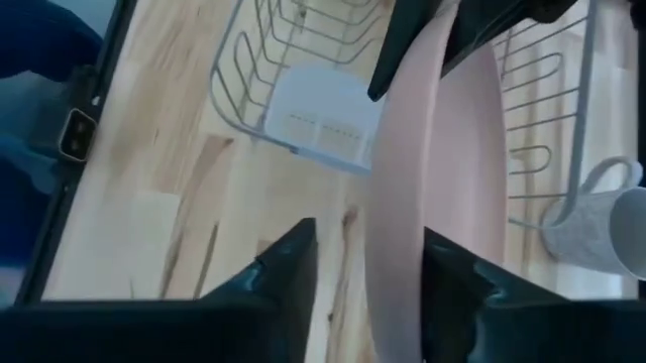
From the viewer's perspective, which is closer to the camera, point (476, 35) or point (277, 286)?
point (277, 286)

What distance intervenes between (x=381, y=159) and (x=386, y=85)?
0.045 meters

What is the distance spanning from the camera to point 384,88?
123 mm

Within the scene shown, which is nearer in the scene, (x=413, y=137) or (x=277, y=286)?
(x=277, y=286)

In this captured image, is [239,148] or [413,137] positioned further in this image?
[239,148]

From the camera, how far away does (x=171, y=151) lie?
1.140ft

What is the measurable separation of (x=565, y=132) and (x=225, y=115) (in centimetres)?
48.1

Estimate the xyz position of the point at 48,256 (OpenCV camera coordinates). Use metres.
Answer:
(-0.259, 0.071, 0.307)

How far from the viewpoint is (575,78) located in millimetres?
498

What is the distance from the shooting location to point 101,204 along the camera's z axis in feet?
1.063

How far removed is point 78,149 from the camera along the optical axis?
306 millimetres

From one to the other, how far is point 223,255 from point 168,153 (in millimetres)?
123

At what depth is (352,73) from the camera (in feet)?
1.349

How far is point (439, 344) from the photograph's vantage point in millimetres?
75

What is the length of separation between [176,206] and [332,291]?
0.193 m

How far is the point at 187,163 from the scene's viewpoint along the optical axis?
0.349m

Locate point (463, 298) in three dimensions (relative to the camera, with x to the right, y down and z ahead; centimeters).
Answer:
(2.8, 2.3, 6.4)
